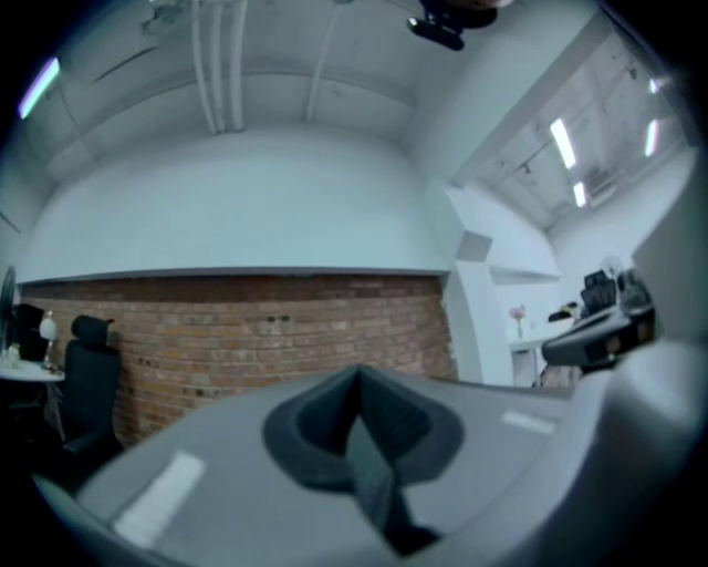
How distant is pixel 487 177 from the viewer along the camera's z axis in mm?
2037

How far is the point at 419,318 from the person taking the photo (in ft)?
3.334

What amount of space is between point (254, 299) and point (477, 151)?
176.6cm

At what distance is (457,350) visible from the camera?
3.246ft

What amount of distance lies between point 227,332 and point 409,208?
4.591 ft

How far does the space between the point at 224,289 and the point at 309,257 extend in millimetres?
481

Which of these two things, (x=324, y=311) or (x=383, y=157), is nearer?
(x=324, y=311)

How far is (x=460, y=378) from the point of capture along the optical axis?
0.931 metres

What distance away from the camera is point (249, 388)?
2.017 feet

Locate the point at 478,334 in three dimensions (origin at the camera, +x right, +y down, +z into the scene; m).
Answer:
(0.772, 0.318, 0.877)

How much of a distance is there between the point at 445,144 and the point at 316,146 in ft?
3.625

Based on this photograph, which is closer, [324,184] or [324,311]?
[324,311]

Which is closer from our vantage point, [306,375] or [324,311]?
[306,375]

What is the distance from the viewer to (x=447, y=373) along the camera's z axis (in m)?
0.937

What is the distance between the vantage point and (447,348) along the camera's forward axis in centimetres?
100.4

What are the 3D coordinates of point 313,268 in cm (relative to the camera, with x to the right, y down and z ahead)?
(-20.2, -7.7, 79.2)

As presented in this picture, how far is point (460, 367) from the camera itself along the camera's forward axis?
3.107 feet

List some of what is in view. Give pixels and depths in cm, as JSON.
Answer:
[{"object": "brick wall", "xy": [245, 333], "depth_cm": 69.4}]
